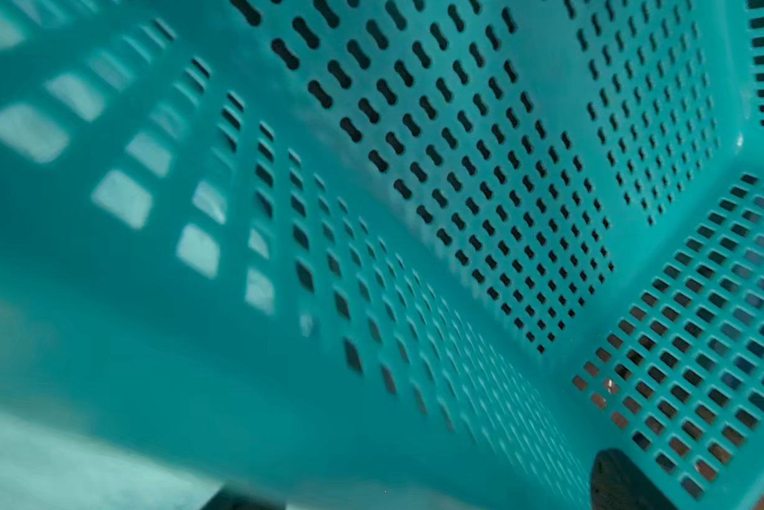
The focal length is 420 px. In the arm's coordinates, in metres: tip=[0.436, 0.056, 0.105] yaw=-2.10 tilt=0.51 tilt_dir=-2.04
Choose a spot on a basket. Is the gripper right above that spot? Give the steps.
Basket: pixel (403, 162)
Where the gripper would land: (339, 264)
Offset right in the picture: about 0.028 m
Offset up in the picture: about 0.034 m
Picture right, in the arm's axes = (cos(yaw), sin(yaw)) = (cos(-2.10), sin(-2.10)) = (-0.505, -0.863)
Picture up, in the arm's axes = (-sin(yaw), cos(yaw)) = (0.863, -0.505)
Move = offset right * picture right + offset up * picture up = 0.028 * (-0.505, -0.863) + 0.034 * (0.863, -0.505) = (0.015, -0.041) m
Goal = tip + move = (0.436, 0.056) + (0.015, -0.041) = (0.451, 0.015) m
Length of the move = sqrt(0.015^2 + (-0.041)^2) = 0.044 m
Lined up (within 0.02 m)? 0.044 >= 0.02, so no
